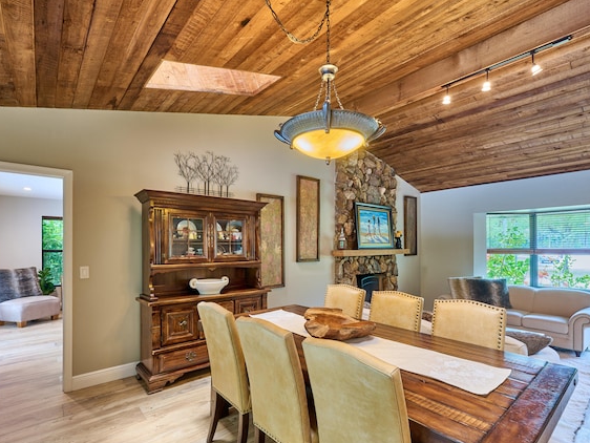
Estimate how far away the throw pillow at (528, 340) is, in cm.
247.1
